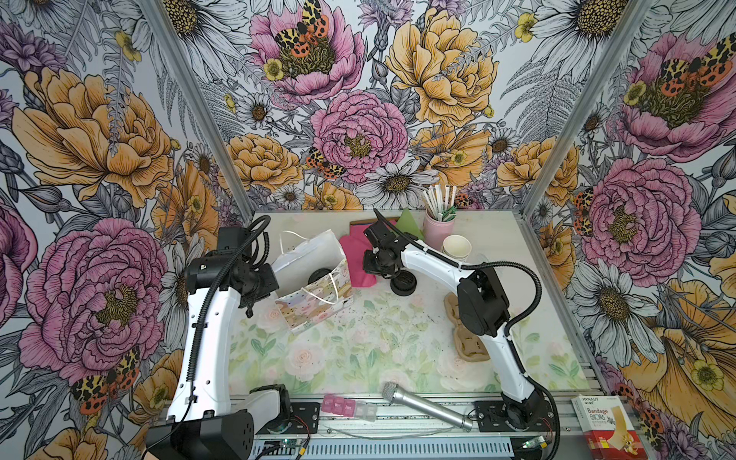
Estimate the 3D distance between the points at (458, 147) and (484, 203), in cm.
32.5
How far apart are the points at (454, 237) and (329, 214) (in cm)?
55.9
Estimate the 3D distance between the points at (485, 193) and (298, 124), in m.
0.778
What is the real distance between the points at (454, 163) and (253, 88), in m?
0.720
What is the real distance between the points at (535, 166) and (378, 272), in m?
0.747
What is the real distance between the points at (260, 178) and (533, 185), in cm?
108.9
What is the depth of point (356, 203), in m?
1.249
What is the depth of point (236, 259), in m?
0.469
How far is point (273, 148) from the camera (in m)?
1.042
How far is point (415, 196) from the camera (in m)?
1.230
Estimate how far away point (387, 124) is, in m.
0.982
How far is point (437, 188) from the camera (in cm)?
102.9
